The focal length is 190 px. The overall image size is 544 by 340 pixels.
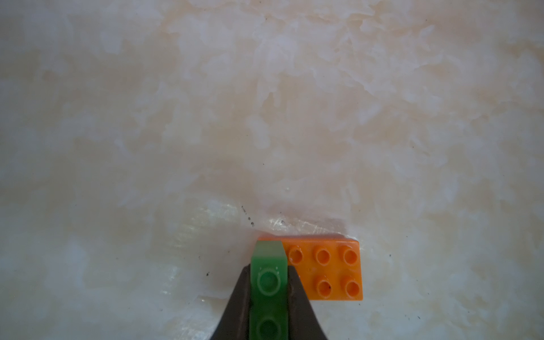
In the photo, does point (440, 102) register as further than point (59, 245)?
Yes

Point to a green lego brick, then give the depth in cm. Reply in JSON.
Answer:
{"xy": [268, 258], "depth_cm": 7.4}

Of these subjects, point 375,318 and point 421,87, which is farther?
point 421,87

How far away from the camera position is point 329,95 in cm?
14.3

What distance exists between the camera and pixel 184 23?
145 millimetres

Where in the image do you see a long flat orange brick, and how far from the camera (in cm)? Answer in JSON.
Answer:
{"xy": [332, 271], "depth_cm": 11.0}

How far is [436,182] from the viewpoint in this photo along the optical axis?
0.137 metres

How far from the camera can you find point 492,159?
5.64 inches

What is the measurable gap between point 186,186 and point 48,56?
132 millimetres

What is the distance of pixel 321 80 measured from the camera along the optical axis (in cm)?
14.5

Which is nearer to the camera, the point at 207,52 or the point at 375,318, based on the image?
the point at 375,318

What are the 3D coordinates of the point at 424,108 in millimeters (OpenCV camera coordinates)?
(120, -42, 147)

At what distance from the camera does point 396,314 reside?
0.396ft

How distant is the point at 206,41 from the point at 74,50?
92 mm

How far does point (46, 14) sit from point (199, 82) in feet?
0.400

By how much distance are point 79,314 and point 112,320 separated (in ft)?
0.062

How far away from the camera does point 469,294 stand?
0.412ft

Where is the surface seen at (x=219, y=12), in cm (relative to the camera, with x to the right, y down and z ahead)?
(-3.8, -11.3, 14.9)

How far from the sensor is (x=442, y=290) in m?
0.125
